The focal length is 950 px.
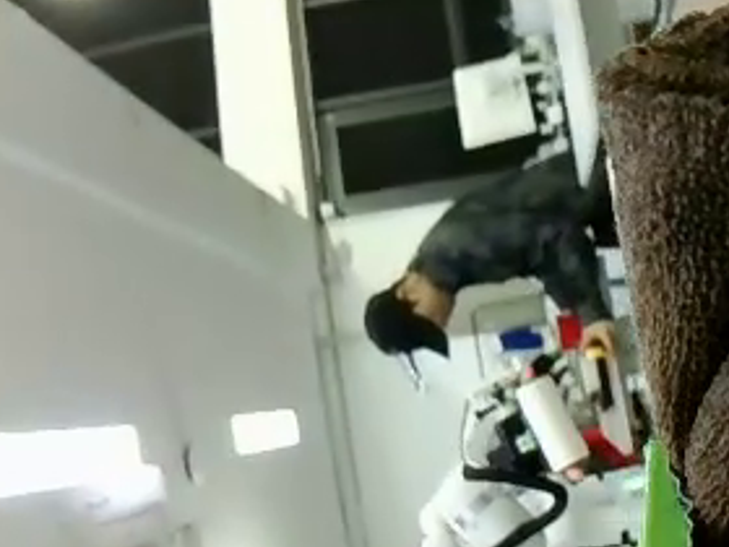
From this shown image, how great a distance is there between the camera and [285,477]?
473.5 centimetres

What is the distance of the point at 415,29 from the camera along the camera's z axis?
235.73 inches

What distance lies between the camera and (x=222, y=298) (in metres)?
4.482

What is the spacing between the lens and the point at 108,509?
118.80 inches

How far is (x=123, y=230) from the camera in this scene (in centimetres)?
361.0

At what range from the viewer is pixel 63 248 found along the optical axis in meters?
3.118

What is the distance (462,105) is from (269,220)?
4.442ft

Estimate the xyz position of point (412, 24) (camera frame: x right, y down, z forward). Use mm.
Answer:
(284, -1601, 5988)

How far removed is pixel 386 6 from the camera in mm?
5995

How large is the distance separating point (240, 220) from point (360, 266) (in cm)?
123.6

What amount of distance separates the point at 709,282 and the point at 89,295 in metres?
3.280

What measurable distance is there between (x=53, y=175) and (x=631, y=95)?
323.4 centimetres

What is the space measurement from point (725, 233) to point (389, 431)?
5.851 metres

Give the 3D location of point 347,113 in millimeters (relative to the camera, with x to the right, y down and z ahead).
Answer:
(-123, -1014, 6006)

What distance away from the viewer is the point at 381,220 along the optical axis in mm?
5965

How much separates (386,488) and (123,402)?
9.423 ft

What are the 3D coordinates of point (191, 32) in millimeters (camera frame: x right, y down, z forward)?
(-1122, -1490, 5809)

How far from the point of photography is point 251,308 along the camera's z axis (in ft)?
15.913
